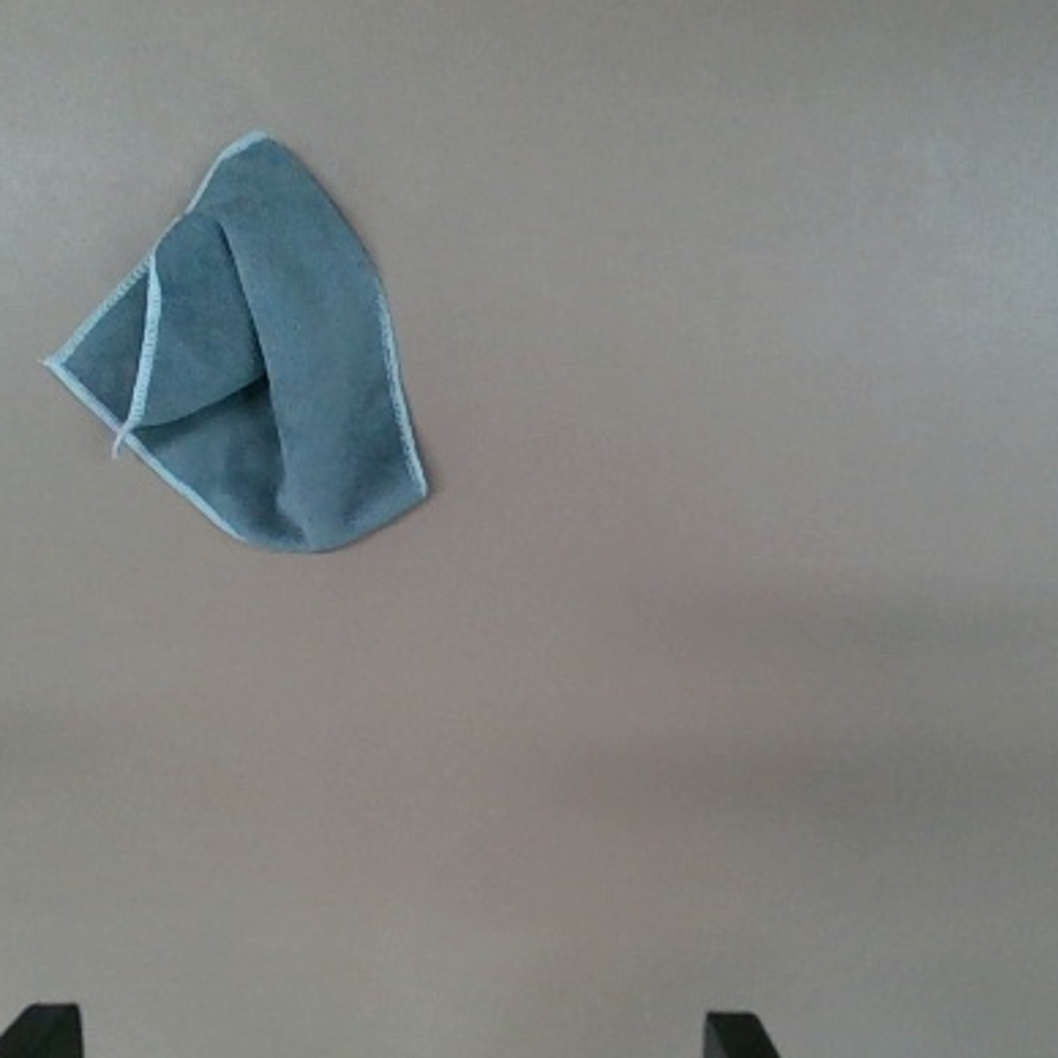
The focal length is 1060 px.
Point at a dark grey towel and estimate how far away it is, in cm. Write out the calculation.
Pixel: (238, 358)
Opposite edges: (151, 255), (426, 486)
Apparent size = sqrt((426 - 151)^2 + (486 - 255)^2) = 359 px
Real size: about 17.6 cm
Depth = focal length * real size / apparent size = 1060 * 17.6 / 359 = 52.0 cm
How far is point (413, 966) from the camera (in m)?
0.653
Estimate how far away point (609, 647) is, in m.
0.597
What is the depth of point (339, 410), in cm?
54.3
